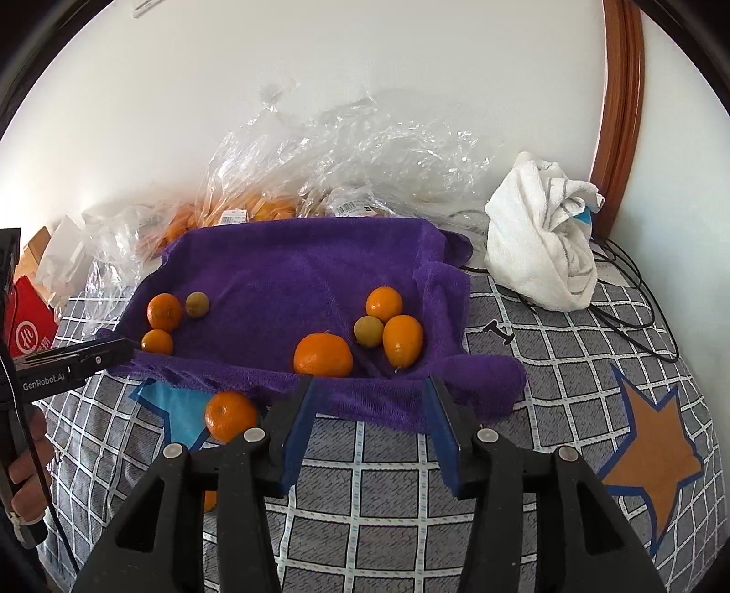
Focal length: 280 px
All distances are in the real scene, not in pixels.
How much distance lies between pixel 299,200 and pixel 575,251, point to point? about 361 millimetres
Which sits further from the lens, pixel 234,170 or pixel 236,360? pixel 234,170
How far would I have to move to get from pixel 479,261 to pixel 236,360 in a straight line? about 272 millimetres
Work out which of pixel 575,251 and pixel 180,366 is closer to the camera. pixel 180,366
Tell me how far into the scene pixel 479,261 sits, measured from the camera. about 301 millimetres
